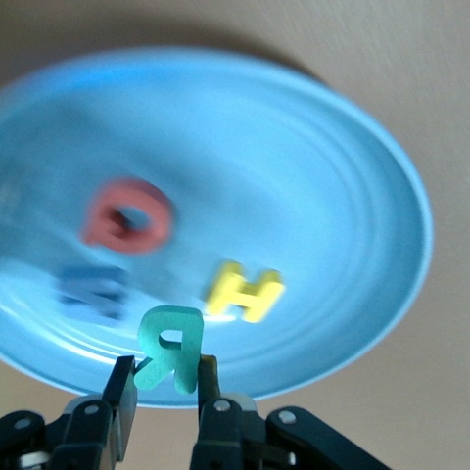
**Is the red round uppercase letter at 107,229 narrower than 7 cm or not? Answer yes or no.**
yes

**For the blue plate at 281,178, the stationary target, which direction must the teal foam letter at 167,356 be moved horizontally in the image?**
right

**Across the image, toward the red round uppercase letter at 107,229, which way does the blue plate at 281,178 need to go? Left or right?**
left

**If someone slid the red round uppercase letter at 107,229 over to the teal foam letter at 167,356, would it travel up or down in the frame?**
down

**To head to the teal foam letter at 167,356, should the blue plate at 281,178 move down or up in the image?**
down

